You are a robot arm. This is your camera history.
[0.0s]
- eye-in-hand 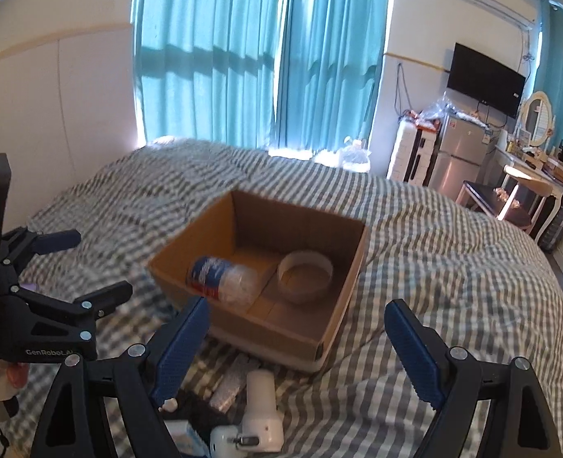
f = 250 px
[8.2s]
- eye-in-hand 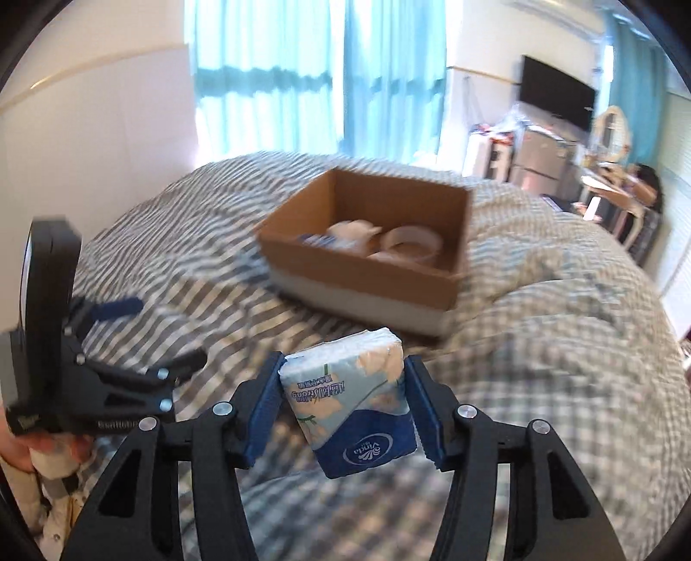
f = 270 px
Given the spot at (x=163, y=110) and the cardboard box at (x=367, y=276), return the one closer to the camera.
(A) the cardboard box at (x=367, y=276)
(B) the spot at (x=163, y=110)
(A) the cardboard box at (x=367, y=276)
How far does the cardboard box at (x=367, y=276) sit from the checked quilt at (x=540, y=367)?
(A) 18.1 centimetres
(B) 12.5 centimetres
(A) 18.1 centimetres
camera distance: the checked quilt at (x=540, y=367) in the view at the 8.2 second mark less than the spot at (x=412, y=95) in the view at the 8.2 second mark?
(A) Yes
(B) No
(A) Yes
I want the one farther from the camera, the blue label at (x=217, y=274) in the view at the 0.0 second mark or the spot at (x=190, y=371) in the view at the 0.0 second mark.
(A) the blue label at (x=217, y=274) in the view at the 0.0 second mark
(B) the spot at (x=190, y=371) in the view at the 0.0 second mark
(A) the blue label at (x=217, y=274) in the view at the 0.0 second mark
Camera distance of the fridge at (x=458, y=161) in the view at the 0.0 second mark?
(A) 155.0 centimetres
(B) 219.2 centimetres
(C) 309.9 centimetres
(A) 155.0 centimetres
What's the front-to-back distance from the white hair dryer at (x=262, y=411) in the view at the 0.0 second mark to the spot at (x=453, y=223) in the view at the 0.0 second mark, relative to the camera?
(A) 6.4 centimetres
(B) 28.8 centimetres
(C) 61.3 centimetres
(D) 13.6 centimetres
(B) 28.8 centimetres
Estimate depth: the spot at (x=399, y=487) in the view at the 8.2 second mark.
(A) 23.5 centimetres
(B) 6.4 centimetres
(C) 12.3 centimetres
(C) 12.3 centimetres
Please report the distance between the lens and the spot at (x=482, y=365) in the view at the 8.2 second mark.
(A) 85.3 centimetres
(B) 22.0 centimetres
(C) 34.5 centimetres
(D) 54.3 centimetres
(B) 22.0 centimetres
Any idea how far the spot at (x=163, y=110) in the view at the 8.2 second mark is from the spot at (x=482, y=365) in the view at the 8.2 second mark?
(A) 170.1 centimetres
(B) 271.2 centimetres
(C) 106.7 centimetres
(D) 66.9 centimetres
(C) 106.7 centimetres
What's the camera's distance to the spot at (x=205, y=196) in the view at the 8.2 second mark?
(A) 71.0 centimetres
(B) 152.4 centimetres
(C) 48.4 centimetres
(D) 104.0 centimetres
(C) 48.4 centimetres
